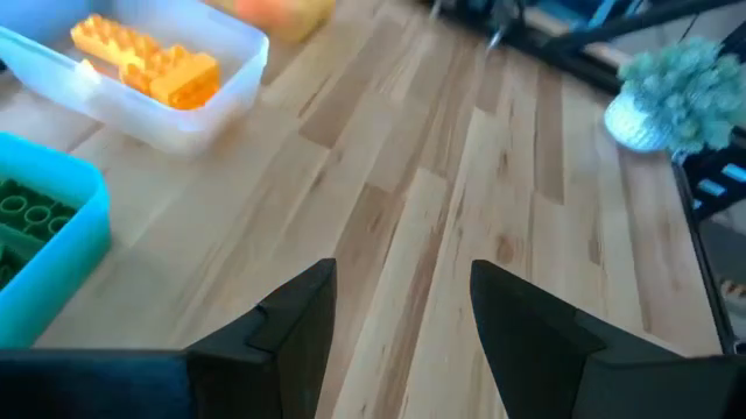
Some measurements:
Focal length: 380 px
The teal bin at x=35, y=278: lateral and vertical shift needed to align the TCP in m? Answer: 0.188 m left and 0.044 m down
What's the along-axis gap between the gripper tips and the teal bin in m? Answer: 0.075 m
